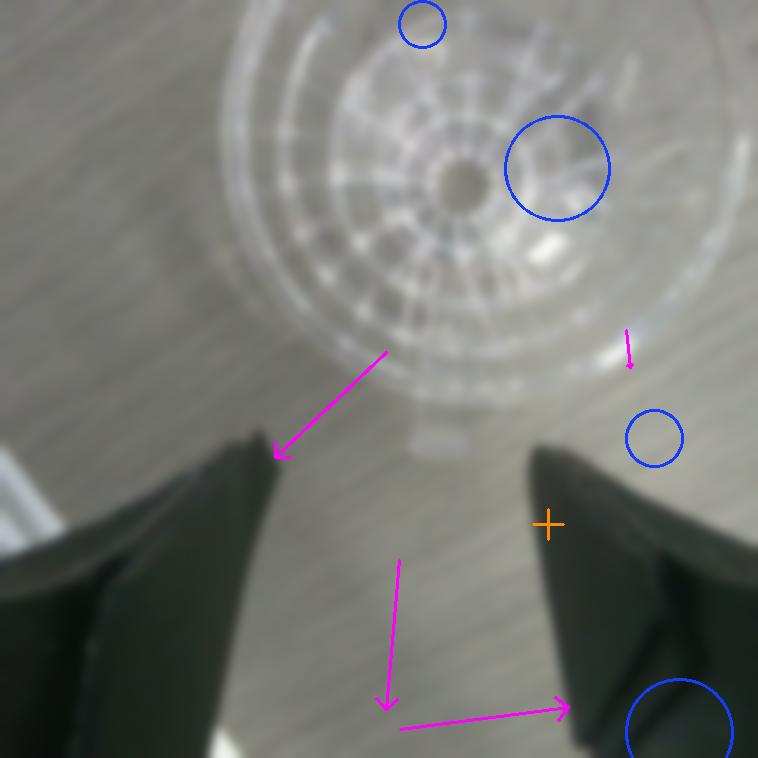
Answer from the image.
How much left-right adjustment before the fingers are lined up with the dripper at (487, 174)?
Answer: right: 28 mm
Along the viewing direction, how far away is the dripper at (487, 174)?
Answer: 200 mm
